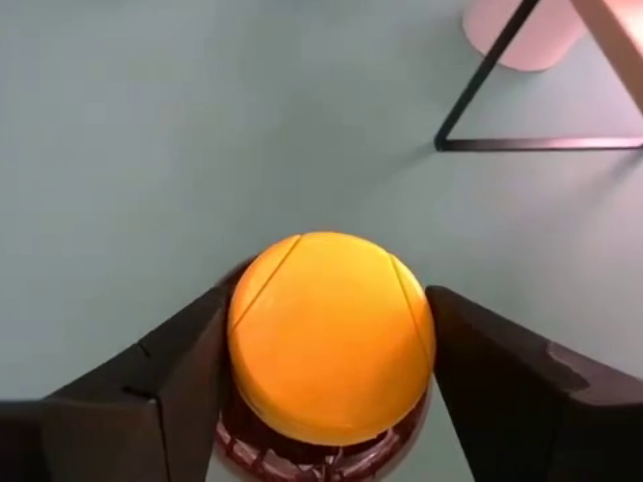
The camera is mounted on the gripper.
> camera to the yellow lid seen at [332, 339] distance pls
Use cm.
9.3
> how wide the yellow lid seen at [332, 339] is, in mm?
44
